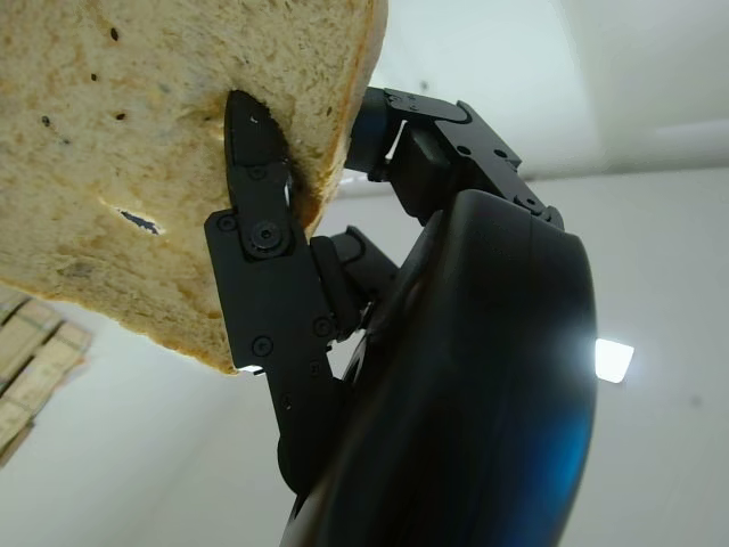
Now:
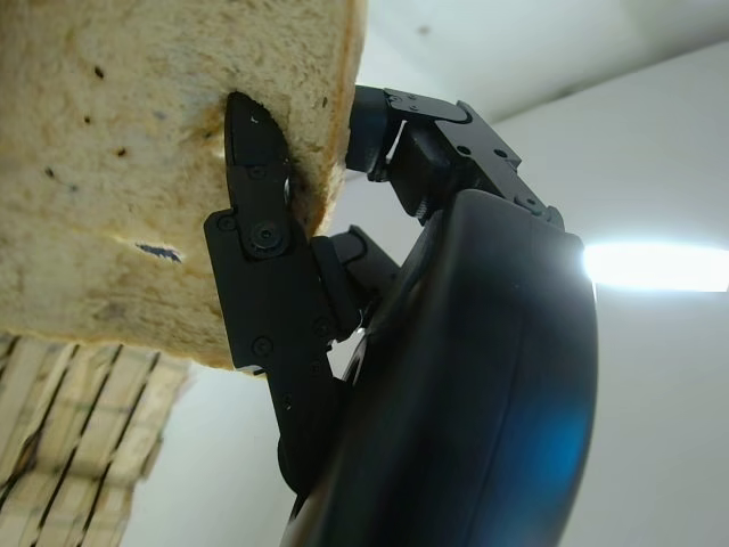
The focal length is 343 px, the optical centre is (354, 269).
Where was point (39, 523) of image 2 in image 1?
out of view
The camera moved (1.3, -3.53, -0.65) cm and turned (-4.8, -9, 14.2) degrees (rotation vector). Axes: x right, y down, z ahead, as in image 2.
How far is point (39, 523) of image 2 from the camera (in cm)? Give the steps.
Match in image 1: out of view, so can't triangulate
Estimated depth ≈ 225.0 cm
